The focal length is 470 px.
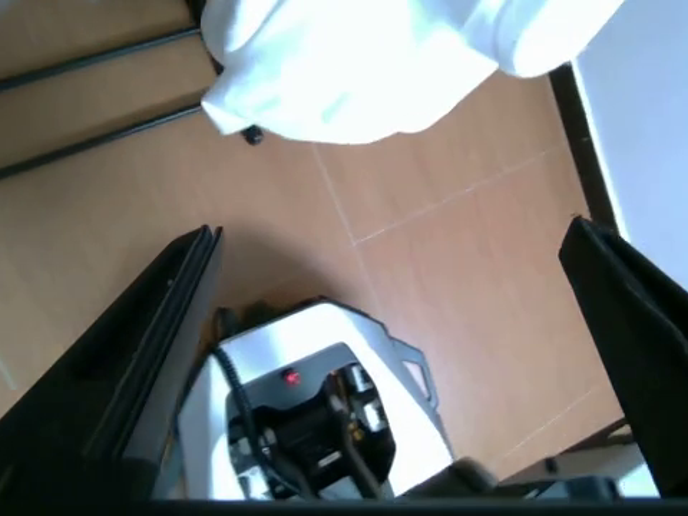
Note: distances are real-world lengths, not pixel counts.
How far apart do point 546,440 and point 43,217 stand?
1.532 metres

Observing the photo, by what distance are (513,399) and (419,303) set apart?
1.484 feet

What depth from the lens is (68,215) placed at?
3.431 feet

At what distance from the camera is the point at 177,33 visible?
1.100m

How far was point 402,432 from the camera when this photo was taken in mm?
1038

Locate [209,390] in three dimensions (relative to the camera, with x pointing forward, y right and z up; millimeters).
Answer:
(897, -252, -251)

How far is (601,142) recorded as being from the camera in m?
1.429

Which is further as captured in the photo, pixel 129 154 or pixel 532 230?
pixel 532 230

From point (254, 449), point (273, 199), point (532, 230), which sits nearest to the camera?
point (254, 449)

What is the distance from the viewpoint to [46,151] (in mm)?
1029

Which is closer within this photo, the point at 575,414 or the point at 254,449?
the point at 254,449

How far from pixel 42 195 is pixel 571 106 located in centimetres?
147.5

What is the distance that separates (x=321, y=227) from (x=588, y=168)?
90.4cm

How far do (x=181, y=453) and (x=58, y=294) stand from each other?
1.477 feet

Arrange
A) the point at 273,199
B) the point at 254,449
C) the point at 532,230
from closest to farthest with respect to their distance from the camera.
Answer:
the point at 254,449
the point at 273,199
the point at 532,230

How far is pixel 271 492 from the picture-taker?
0.980 m

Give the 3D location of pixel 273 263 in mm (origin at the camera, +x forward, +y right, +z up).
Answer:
(1189, -176, -12)

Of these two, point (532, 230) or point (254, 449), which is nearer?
point (254, 449)

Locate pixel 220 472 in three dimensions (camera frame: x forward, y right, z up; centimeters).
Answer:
(92.3, -24.1, -41.9)

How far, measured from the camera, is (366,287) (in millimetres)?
1270

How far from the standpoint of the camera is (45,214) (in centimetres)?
103.3

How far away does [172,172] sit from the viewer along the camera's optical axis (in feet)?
3.654

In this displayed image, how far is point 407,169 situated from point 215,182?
0.523 m
